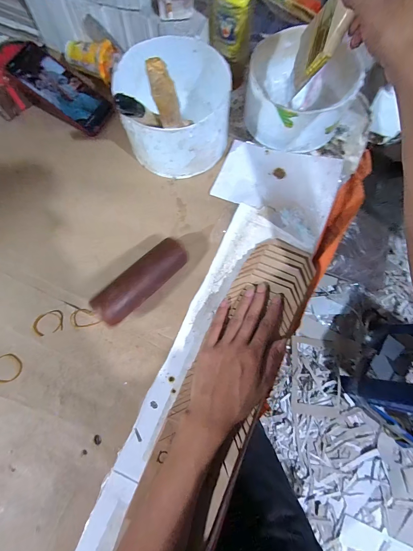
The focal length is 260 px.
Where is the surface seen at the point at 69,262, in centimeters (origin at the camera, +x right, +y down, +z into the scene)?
(-21.4, -2.0, 40.0)

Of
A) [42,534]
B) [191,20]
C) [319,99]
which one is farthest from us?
[319,99]

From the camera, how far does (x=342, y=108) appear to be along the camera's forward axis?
394 mm

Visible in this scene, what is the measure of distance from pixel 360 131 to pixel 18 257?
0.629 meters

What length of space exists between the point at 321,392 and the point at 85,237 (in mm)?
1016

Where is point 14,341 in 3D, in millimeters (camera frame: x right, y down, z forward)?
(-271, 93, 362)

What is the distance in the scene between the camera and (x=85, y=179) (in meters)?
0.446

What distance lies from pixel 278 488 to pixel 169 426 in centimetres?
31.4

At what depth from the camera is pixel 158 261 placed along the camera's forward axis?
360 millimetres

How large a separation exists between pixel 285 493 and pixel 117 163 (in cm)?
67.5

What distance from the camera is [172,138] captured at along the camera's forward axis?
0.363 m

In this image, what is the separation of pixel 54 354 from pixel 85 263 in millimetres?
138

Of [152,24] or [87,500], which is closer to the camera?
[87,500]

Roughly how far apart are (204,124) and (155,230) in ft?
0.556

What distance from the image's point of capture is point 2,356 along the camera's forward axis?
14.01 inches

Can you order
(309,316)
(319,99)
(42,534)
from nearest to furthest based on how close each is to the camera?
(42,534)
(319,99)
(309,316)

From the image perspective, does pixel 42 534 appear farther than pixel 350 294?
No

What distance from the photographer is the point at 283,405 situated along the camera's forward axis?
98.8cm

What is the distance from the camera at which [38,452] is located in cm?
32.6

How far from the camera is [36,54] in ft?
1.439

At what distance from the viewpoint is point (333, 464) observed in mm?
954

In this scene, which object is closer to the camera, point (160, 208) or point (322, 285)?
point (160, 208)

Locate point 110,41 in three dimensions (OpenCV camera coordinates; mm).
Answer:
(-166, -405, 445)
